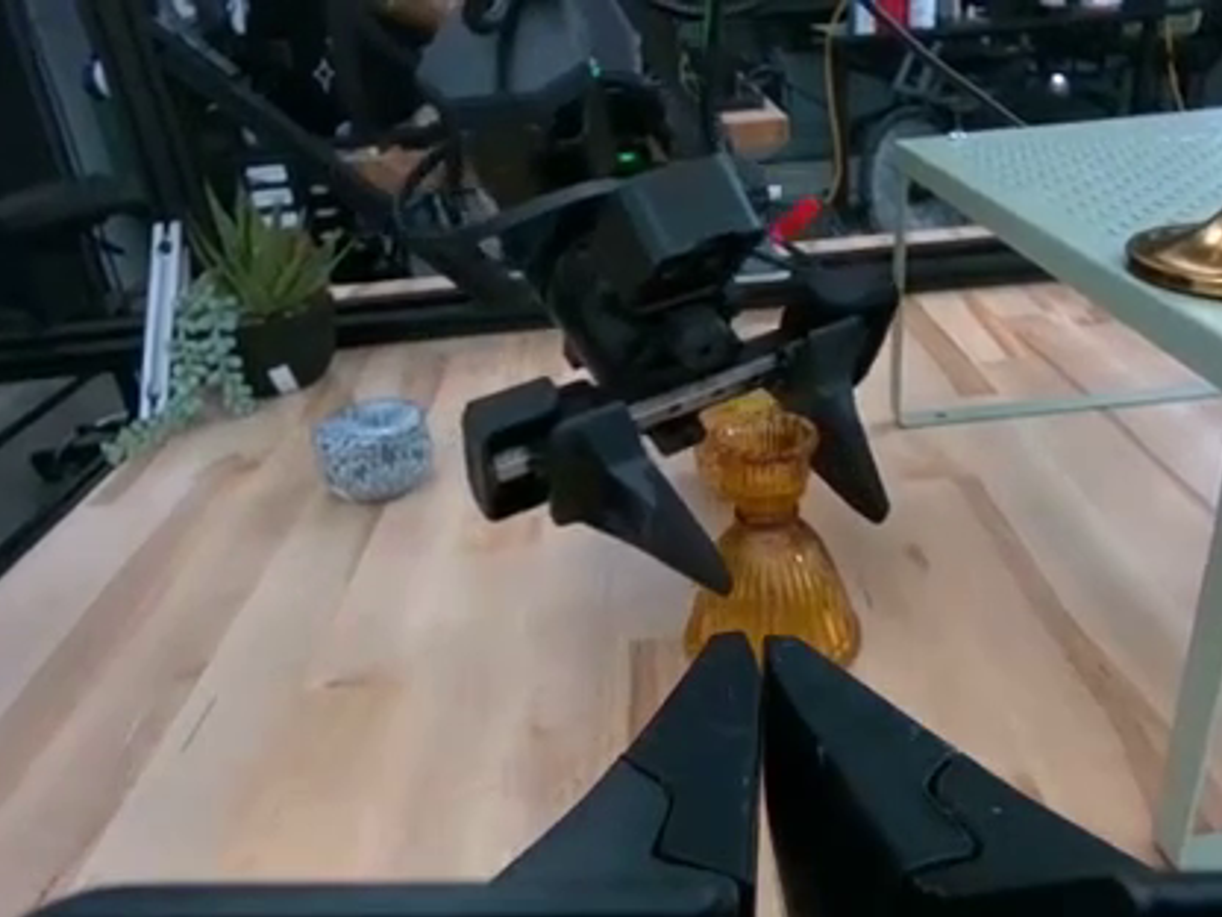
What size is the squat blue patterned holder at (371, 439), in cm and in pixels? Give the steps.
True size ≈ 6.0 cm
Edge pixels: (315, 451), (430, 451)
Apparent size = 430 − 315 = 115 px
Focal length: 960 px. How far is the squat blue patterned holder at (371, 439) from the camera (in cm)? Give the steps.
Distance from the camera = focal length × true size / apparent size = 960 × 6.0 / 115 = 50.1 cm
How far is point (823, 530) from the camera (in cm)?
45.7
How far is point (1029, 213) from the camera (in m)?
0.328
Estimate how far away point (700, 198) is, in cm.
32.9
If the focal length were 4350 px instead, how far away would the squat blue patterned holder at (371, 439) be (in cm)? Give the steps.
Distance from the camera = focal length × true size / apparent size = 4350 × 6.0 / 115 = 227.0 cm
